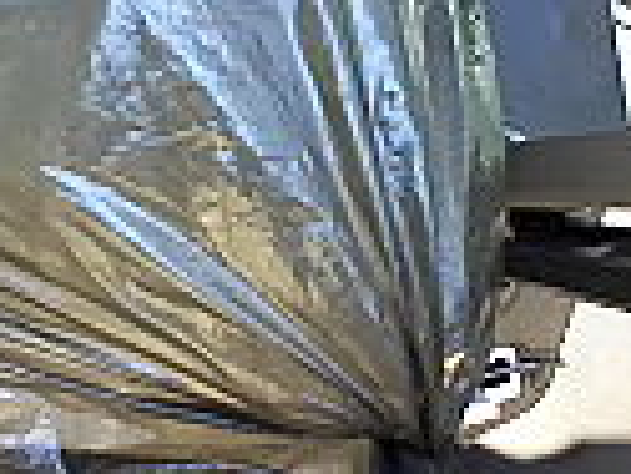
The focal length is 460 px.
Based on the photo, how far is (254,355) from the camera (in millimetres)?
127

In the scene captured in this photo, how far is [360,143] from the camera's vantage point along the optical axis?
13.3 centimetres

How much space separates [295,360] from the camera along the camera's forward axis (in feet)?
0.411

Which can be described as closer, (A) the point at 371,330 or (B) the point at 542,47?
(A) the point at 371,330

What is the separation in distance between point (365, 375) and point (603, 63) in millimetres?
571

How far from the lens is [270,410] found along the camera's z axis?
0.417ft

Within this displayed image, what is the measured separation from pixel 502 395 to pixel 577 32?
1.389 feet

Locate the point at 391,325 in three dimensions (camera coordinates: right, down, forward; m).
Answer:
(0.021, 0.024, 0.125)

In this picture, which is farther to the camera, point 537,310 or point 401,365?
point 537,310

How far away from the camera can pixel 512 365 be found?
1.682 feet

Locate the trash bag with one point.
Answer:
[254,239]

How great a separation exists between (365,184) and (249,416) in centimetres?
7.4

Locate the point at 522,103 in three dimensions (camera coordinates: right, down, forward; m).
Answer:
(0.214, -0.139, 0.470)

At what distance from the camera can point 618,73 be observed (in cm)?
54.1

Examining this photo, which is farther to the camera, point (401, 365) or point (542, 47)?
point (542, 47)

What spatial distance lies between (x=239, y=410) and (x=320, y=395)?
0.024 metres

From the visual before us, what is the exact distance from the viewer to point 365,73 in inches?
5.34

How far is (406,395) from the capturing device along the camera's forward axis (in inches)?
4.75
